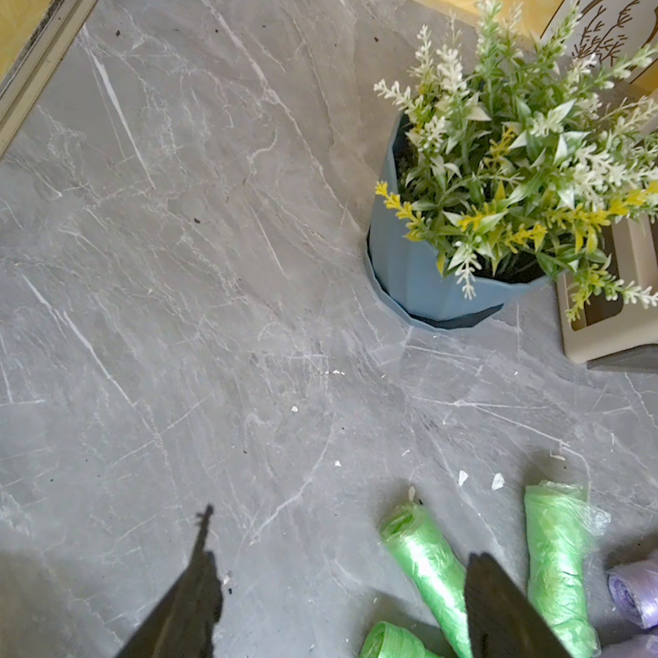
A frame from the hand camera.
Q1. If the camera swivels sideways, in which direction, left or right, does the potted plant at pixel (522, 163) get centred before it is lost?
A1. Right

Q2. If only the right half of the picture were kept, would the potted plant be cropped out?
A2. No

